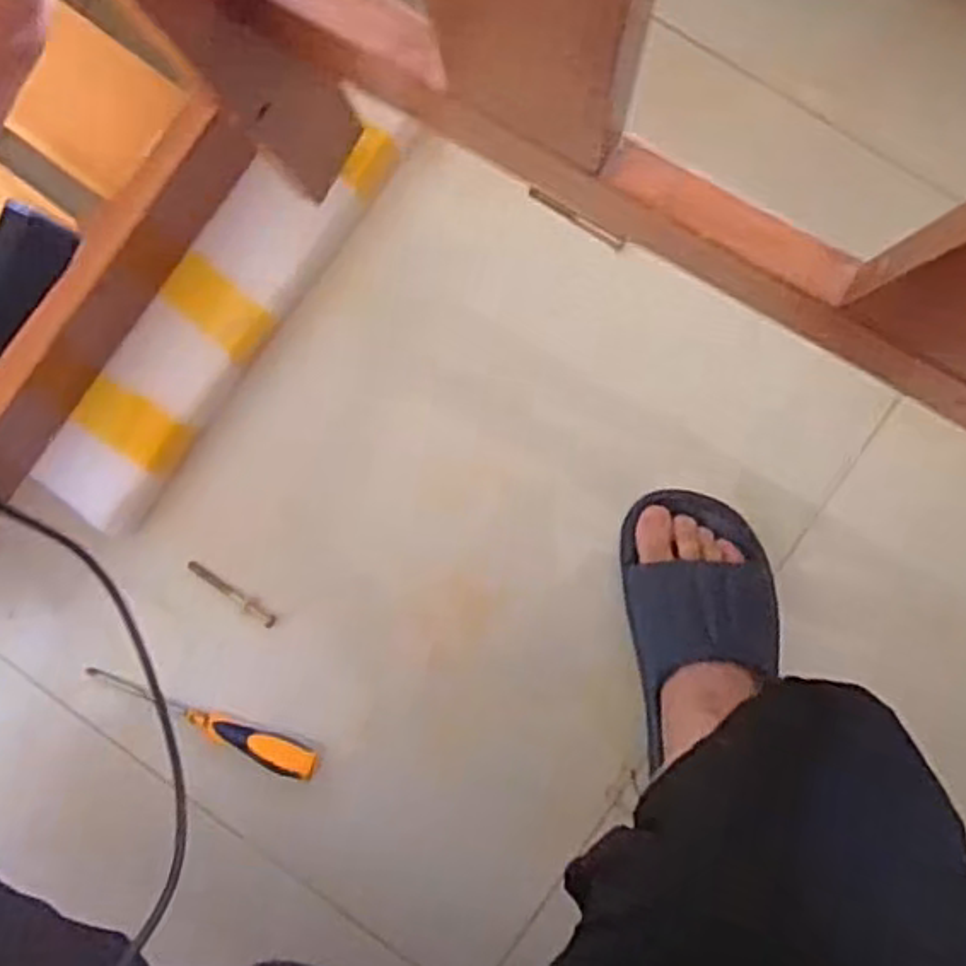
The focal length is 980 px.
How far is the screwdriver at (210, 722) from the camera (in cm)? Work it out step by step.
Edge pixels: (88, 674), (320, 756)
Physical span across the line of sight ≈ 21.6 cm
Span in the image = √((320 − 88)² + (756 − 674)²) = 246 px
Distance = focal length × physical span / span in the image = 980 × 21.6 / 246 = 86.0 cm
